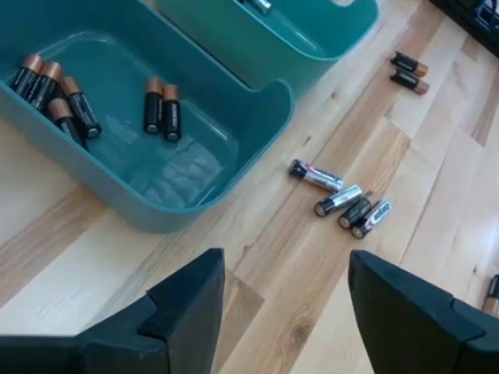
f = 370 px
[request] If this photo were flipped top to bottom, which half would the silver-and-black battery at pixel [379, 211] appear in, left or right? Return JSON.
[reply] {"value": "right"}
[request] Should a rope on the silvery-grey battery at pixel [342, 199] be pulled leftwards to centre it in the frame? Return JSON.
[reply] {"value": "yes"}
